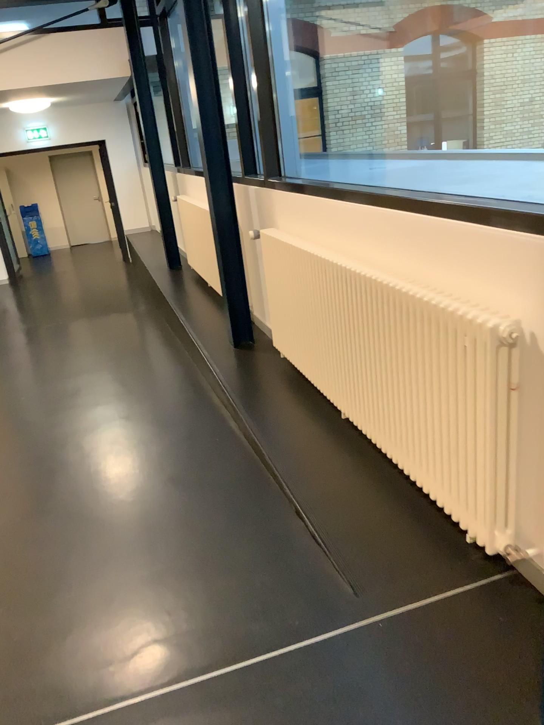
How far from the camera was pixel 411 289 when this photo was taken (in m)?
2.02

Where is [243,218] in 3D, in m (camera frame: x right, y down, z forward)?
(-0.19, -0.97, 4.29)

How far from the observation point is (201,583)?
205cm

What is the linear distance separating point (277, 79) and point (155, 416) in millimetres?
2162

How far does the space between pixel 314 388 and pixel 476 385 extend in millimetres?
1640

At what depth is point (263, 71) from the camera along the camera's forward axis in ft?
12.6

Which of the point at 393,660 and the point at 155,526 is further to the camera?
the point at 155,526

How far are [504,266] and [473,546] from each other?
947 millimetres

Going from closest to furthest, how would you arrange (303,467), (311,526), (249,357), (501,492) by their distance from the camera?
(501,492) → (311,526) → (303,467) → (249,357)

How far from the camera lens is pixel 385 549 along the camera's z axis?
206 centimetres

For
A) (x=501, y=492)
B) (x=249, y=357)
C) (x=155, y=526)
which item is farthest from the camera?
(x=249, y=357)

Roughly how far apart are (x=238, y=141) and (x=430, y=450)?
2.85m

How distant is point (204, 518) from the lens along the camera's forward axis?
245cm

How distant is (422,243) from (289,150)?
6.25 feet

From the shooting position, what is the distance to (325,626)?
178 cm

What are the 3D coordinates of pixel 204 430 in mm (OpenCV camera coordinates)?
(-372, 424, 3365)

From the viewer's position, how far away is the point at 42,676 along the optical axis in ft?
5.71

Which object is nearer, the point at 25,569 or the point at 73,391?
the point at 25,569

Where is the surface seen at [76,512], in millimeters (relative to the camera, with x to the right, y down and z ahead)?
(-853, 694, 2646)

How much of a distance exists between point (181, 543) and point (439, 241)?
1.44 m

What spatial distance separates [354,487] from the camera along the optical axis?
2436 mm

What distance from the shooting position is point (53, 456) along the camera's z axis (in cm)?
330

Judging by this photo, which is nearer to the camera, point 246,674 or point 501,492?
point 246,674
